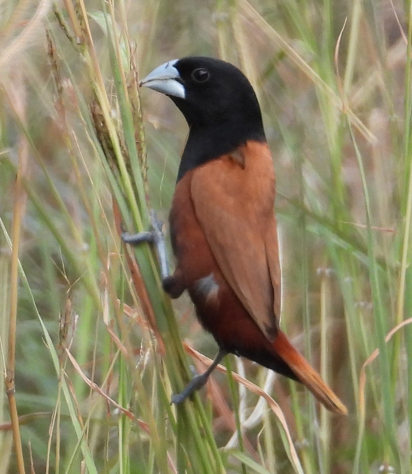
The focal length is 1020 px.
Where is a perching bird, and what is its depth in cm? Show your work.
Position in the image: (229, 222)
Endpoints: (194, 59), (331, 409)
Size in pixels = sqrt((331 - 194)**2 + (409 - 59)**2) = 376 px
Real size ~ 10.5 cm
Distance from the camera = focal length * real size / size in pixels = 1020 * 10.5 / 376 = 28.5 cm
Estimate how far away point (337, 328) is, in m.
0.371
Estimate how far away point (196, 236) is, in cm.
28.7
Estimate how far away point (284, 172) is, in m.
0.366
